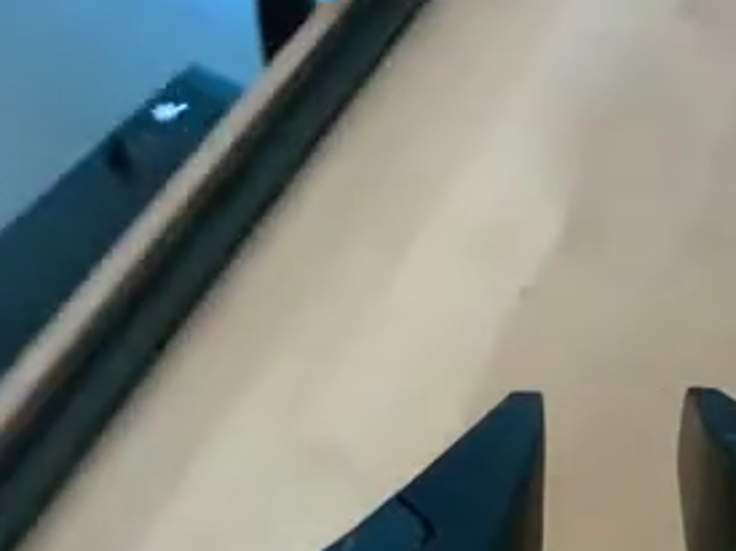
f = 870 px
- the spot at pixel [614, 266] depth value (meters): 0.34
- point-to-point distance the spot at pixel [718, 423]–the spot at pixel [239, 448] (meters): 0.23
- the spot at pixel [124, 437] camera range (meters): 0.30
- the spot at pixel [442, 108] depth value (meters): 0.37
